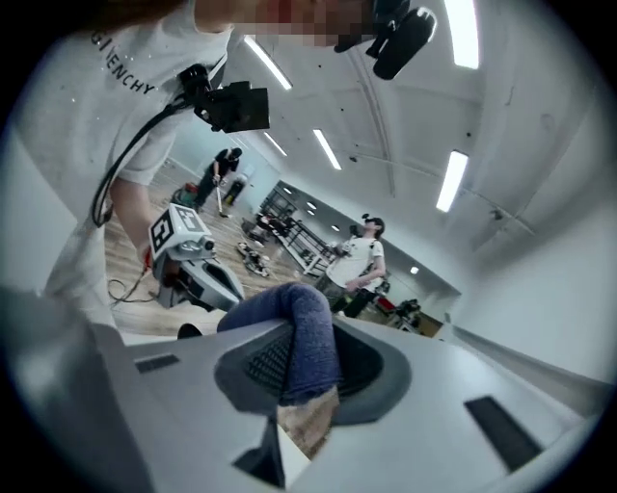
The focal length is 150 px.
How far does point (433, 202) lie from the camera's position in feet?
9.075

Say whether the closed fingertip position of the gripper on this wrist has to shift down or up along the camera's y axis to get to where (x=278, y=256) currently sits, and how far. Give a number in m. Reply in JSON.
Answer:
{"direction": "down", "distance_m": 0.264}

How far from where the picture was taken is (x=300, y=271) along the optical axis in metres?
4.396

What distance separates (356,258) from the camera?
143.8cm

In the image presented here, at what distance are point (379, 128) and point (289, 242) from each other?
15.370ft

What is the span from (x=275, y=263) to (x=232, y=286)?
3404 millimetres

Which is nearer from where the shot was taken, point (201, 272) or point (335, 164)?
point (201, 272)

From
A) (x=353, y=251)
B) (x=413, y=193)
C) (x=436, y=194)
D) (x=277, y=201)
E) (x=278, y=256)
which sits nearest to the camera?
(x=353, y=251)

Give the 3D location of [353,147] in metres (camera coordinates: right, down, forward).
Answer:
(1.129, -2.728, 3.522)

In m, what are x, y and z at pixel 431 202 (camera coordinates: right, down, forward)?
(2.813, -1.020, 2.811)

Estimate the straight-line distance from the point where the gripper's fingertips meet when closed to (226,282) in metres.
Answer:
0.172

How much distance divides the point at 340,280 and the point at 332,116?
155.29 inches

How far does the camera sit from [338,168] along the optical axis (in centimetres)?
367.3

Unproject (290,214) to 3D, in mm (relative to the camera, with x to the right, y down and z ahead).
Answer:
(-890, -1270, 5753)

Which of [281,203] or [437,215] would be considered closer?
[437,215]

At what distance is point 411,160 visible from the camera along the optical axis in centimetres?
242.7

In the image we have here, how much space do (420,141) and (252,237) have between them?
4384mm

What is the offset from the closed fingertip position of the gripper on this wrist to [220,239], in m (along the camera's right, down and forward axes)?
(-1.734, -0.172, 2.362)

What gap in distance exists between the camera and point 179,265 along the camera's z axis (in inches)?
6.33

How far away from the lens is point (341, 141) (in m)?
3.564

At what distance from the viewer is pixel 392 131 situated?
2.164 metres

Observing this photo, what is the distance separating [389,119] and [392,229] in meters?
2.562

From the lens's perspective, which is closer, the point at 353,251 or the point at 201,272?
the point at 201,272

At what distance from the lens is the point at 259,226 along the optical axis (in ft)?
12.467

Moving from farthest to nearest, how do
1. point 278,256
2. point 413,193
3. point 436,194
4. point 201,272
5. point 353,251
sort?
point 278,256 → point 413,193 → point 436,194 → point 353,251 → point 201,272

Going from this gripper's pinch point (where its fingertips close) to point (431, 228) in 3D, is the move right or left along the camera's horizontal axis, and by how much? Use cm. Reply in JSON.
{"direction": "right", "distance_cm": 294.1}

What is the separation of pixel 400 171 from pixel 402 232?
1.507 metres
